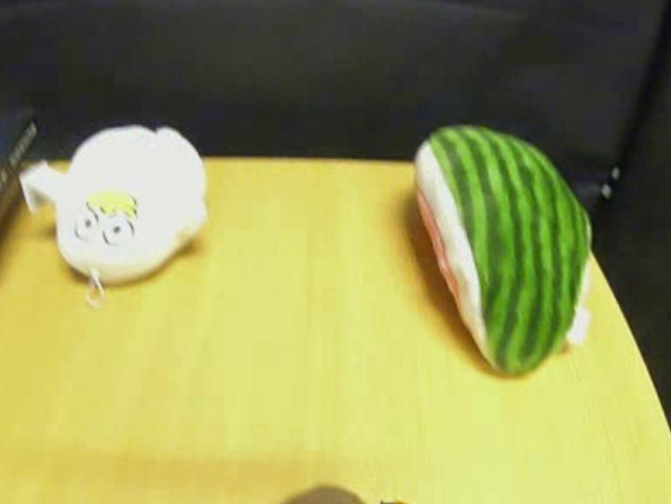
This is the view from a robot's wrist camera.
Judge whether the pale wooden worktop at (259,375) lies more than 100 centimetres away from the camera. Return a boolean.
False
Work out how far the white round plush toy at (126,202) is from the camera's viewpoint.
51.5 centimetres.
Is the surface at (213,451) nearer to the camera than the surface at (432,92), or the other way round?
The surface at (213,451), I think.
How far would I have to move to get from the pale wooden worktop at (259,375) to the surface at (432,92) in a straight line?
~62.7 centimetres
what is distance of the green-striped watermelon-slice plush at (514,244) to the camera
Looks like 45.1 centimetres.
What depth would a depth sensor at the camera report for the surface at (92,351)?
Approximately 47.0 centimetres.
From the white round plush toy at (126,202), how far is the green-striped watermelon-slice plush at (514,244)?
Somewhere around 35.5 centimetres.
In terms of distance from the camera, does the surface at (238,318) exceed the surface at (240,437)? Return a boolean.
True
